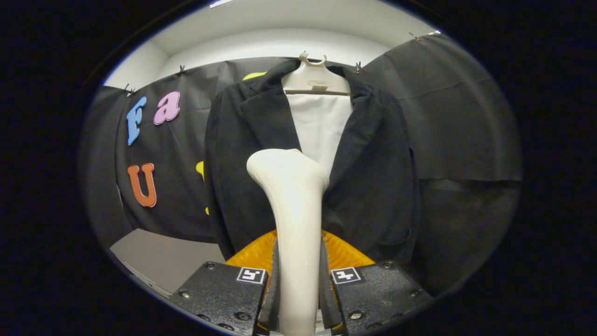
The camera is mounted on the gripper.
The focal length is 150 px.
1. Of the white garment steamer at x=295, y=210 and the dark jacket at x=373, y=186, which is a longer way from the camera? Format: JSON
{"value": "dark jacket"}
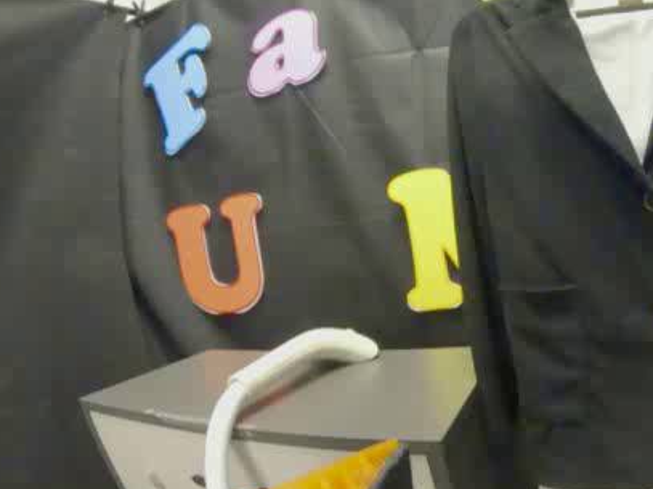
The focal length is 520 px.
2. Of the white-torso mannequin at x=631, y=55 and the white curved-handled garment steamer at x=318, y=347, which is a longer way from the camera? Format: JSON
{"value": "white curved-handled garment steamer"}
